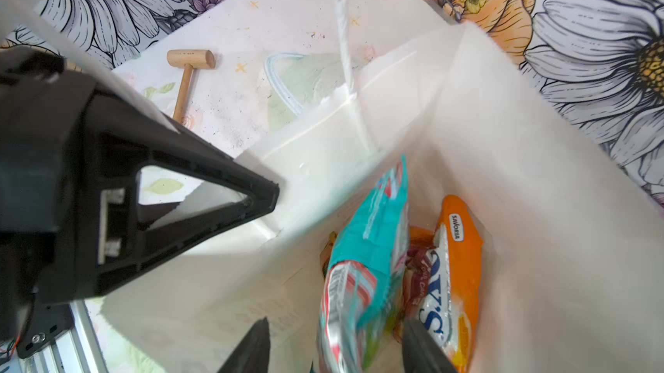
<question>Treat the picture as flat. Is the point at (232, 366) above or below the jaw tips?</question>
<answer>below</answer>
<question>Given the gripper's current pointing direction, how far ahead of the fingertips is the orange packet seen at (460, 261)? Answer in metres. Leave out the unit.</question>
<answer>0.089</answer>
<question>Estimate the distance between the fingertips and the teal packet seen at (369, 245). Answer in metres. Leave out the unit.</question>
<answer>0.056</answer>
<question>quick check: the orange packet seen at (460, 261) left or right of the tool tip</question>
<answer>right</answer>
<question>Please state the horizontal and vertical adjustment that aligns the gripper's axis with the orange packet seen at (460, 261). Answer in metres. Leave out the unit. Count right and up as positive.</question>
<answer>(0.096, -0.048)</answer>
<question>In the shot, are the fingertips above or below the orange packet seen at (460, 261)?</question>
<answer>below</answer>
